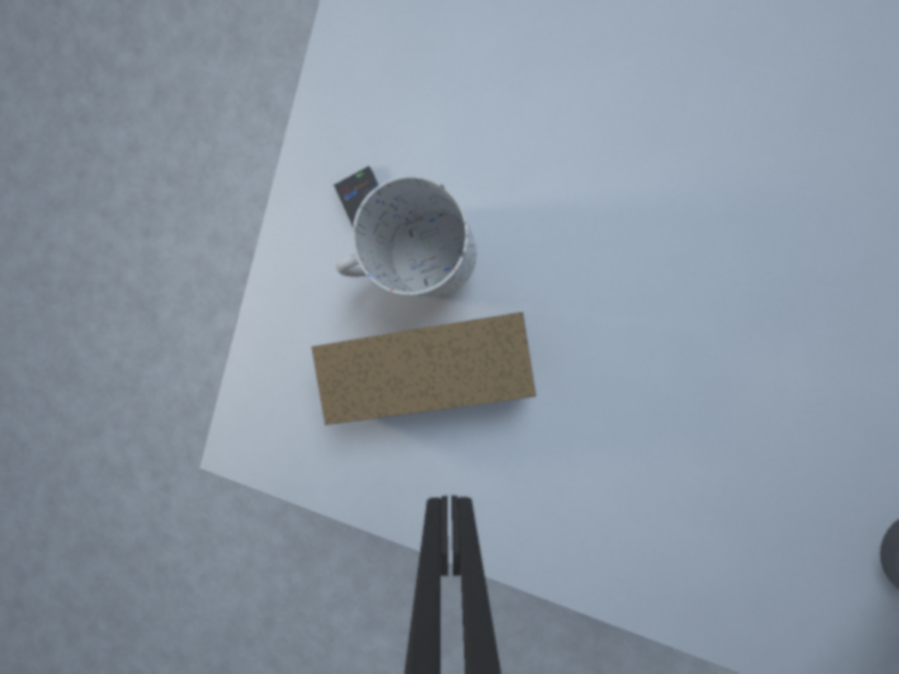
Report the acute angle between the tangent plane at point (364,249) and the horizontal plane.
around 89°

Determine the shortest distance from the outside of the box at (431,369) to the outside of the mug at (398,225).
around 2.7 cm

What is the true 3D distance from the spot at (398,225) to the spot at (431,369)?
around 15.3 cm

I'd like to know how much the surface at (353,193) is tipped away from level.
around 0°

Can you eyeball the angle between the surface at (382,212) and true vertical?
around 1°

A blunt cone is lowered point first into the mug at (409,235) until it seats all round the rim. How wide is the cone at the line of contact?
around 8.8 cm

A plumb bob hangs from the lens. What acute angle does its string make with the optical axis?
around 9°

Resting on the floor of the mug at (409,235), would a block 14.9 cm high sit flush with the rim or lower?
no

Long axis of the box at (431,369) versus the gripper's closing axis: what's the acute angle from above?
around 8°

